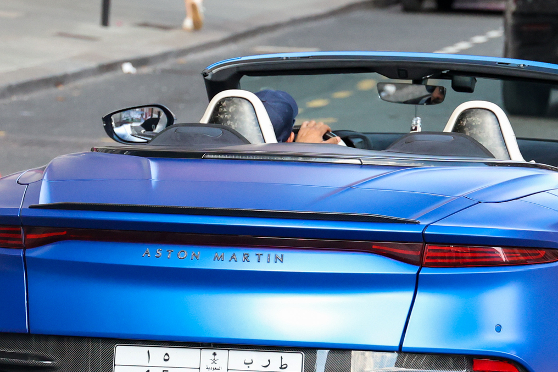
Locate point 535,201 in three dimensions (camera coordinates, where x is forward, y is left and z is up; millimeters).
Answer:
(4784, -619, -37)

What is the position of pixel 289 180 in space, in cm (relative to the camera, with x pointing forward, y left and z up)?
(481, -3, 1)

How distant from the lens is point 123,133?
5.82 m

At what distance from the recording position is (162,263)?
15.0 ft

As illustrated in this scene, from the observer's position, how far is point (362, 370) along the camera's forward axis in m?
4.48

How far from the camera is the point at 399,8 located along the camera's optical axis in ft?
86.8

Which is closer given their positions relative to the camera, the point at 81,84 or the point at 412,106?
the point at 412,106

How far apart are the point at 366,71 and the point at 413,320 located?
1449 mm

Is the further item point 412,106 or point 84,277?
point 412,106

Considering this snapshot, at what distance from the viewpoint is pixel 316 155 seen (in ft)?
16.7

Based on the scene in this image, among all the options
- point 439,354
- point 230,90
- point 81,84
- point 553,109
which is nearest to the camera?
point 439,354

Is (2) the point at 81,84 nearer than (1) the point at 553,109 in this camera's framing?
No

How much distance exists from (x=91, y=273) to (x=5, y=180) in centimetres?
56

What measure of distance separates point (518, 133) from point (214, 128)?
4.97ft

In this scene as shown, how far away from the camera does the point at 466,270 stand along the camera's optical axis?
14.8 feet

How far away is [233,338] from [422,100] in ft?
4.66

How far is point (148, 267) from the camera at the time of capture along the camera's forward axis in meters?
4.58

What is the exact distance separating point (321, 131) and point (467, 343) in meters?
1.54

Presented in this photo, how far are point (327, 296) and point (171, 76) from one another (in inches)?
519

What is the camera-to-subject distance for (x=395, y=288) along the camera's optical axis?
4.48 metres

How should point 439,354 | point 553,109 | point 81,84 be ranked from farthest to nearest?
point 81,84
point 553,109
point 439,354

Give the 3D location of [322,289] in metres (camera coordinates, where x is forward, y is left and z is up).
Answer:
(4.50, -0.10, -0.23)

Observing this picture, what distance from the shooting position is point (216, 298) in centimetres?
453
